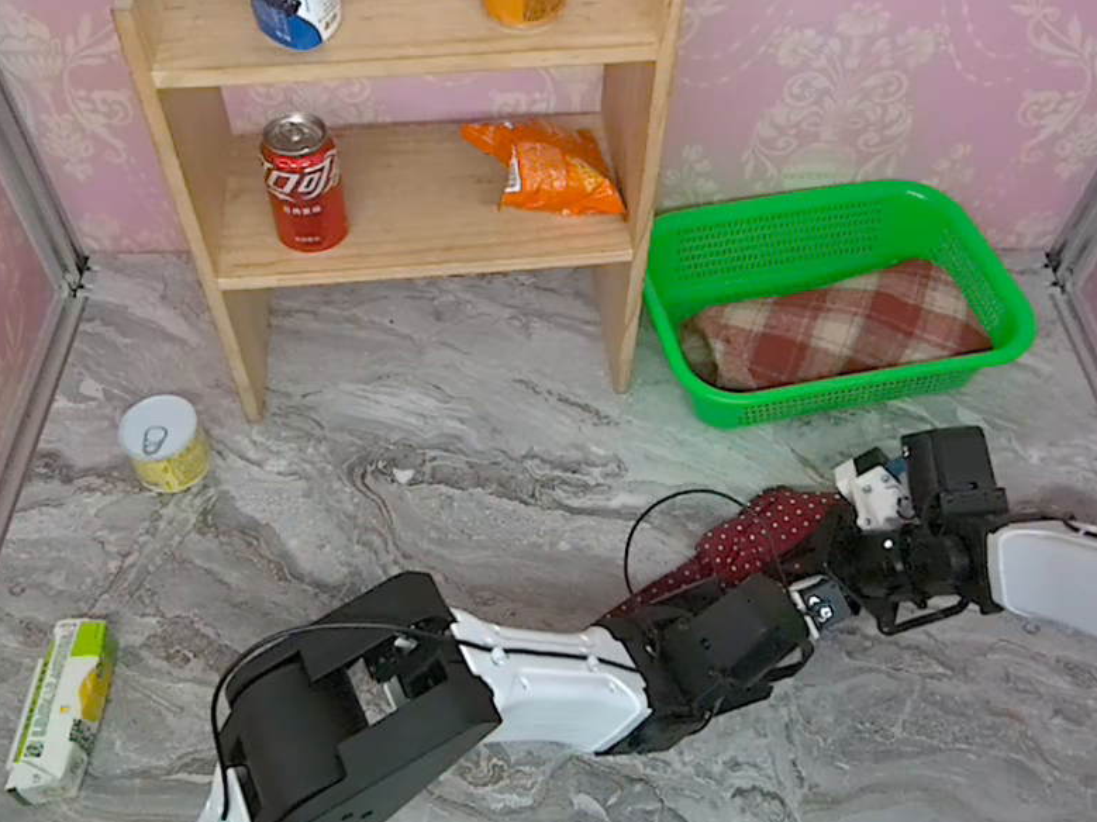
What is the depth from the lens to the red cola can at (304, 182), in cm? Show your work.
Actual size: about 12.1 cm
Opposite edges: (292, 114), (316, 251)
Apparent size = sqrt((316 - 292)^2 + (251 - 114)^2) = 139 px
Focal length: about 1050 px
Distance from the camera = focal length * actual size / apparent size = 1050 * 12.1 / 139 = 91.4 cm
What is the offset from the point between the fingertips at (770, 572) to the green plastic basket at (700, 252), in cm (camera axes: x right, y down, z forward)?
-2.4, -31.2, 22.5
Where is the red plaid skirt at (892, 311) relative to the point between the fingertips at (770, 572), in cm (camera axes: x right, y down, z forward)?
15.5, -24.1, 12.6
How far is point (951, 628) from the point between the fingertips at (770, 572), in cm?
16.9
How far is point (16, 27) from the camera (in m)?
1.028
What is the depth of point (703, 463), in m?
1.050
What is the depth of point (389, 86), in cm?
107.9
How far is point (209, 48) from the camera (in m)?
0.773
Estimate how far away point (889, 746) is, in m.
0.874
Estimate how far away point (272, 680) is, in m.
0.527
